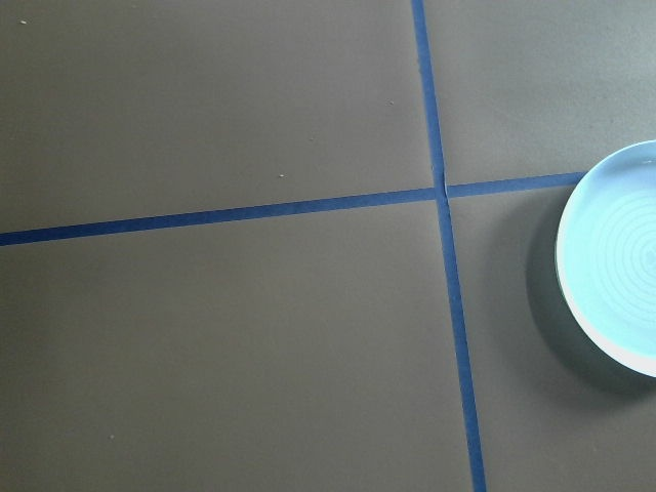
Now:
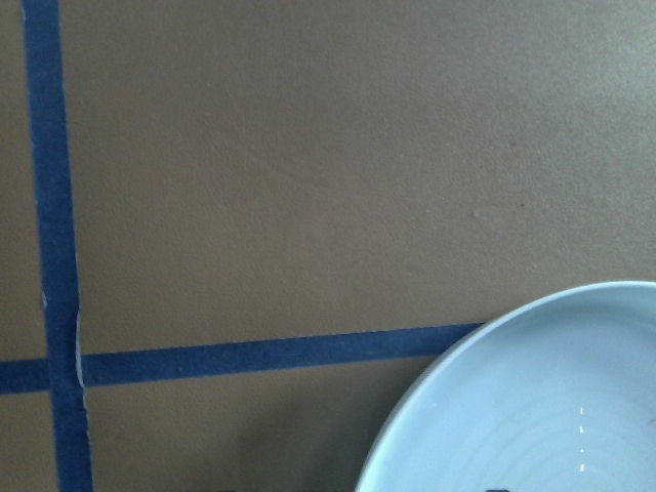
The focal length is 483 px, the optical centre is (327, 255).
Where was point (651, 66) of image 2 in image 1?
out of view
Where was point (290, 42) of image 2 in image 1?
[501, 69]
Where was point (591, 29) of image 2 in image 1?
[632, 48]
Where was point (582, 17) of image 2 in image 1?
[626, 44]
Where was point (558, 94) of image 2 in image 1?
[620, 77]
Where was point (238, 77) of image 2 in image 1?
[482, 84]
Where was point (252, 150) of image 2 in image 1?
[490, 111]
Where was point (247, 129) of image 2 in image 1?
[487, 104]
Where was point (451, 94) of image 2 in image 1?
[571, 82]
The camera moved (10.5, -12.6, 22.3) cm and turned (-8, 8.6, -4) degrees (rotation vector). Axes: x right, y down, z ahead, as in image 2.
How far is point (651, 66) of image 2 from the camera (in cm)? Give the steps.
Same point in image 1: out of view, so can't triangulate
Depth by eye ≈ 18.1 cm
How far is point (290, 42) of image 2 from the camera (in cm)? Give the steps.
Same point in image 1: (501, 69)
Lens distortion: small
With the camera's turn undone = (501, 69) rotated by (8, -8.6, 4) degrees = (446, 8)
Parallax in x = 446 - 290 = 156 px
Pixels from centre = 446 - 327 = 119 px
Depth = (focal length * move right - pixels from centre * move ahead) / parallax = (483 * 10.5 - 119 * 22.3) / 156 = (5071.5 - 2653.7) / 156 = 2417.8 / 156 = 15.5 cm
